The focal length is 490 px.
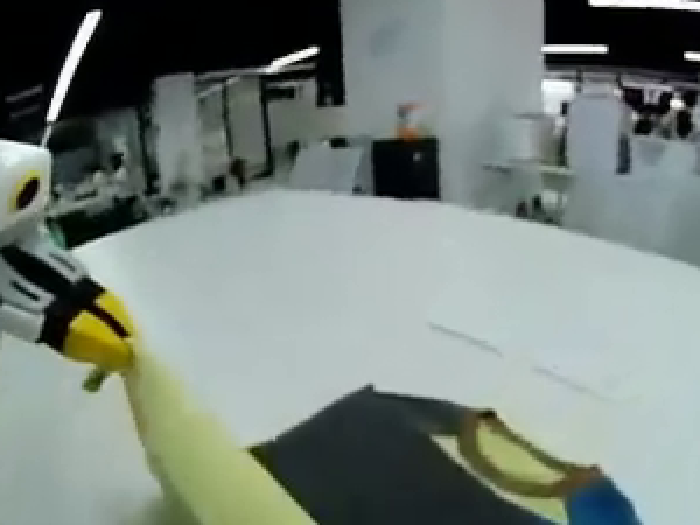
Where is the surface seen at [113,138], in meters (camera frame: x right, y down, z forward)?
(-2.765, -1.650, 5.323)

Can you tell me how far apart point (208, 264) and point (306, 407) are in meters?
0.685

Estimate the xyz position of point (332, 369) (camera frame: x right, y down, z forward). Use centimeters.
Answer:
(-2.0, 12.1, 54.8)

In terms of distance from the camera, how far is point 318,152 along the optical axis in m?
2.027

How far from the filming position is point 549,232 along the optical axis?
3.617 feet

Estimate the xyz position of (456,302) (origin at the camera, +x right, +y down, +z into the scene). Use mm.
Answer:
(154, 56, 709)

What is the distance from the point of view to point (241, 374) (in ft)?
1.852

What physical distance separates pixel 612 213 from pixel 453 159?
203.7 centimetres

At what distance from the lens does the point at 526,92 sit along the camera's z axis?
10.767 ft

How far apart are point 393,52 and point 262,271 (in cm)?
267.7

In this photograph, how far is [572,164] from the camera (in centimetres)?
242.1

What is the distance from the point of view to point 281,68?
19.256 ft

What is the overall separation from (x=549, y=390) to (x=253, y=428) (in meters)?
0.301

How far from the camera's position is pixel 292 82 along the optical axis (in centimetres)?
595.4

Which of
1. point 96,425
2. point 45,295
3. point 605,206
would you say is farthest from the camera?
point 605,206

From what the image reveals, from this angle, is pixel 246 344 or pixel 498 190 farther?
pixel 498 190

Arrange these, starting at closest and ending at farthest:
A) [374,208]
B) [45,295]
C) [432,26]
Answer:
[45,295] < [374,208] < [432,26]

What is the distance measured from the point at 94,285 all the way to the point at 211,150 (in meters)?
5.976

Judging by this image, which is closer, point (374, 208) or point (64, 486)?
point (64, 486)

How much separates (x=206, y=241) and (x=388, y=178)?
195.4 centimetres

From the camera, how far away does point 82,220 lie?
4820mm

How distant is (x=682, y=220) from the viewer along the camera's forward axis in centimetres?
93.2

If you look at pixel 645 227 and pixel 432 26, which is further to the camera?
pixel 432 26
